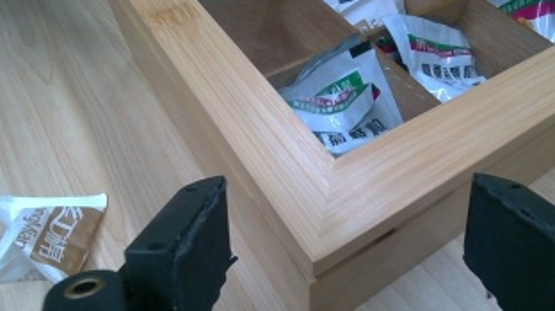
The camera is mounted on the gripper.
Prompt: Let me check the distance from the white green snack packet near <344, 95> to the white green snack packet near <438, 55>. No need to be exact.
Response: 6 cm

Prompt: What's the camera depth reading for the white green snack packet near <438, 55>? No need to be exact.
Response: 18 cm

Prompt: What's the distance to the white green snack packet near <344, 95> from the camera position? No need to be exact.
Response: 16 cm

